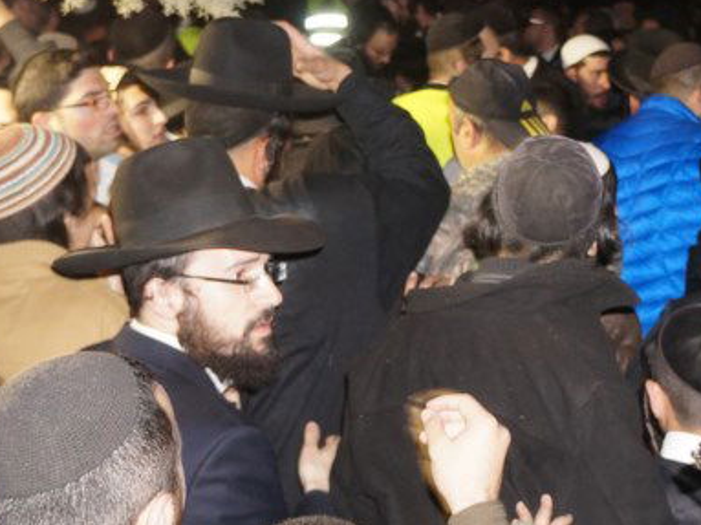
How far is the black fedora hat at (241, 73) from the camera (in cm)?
242.0
